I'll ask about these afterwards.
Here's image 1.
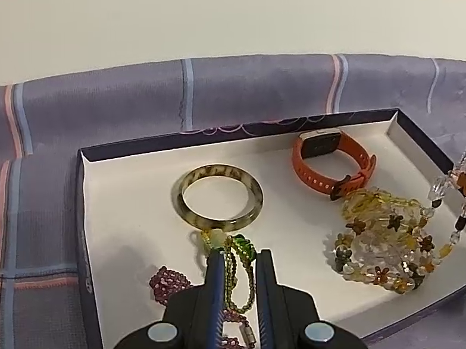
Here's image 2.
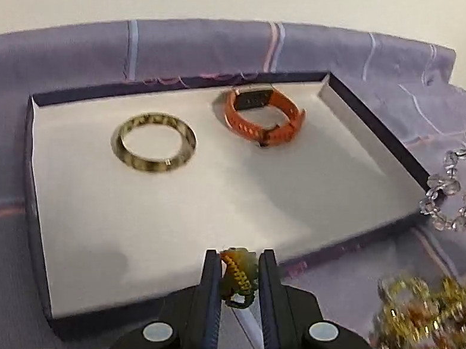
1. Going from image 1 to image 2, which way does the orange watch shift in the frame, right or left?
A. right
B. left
B. left
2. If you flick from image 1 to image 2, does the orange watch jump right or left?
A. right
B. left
B. left
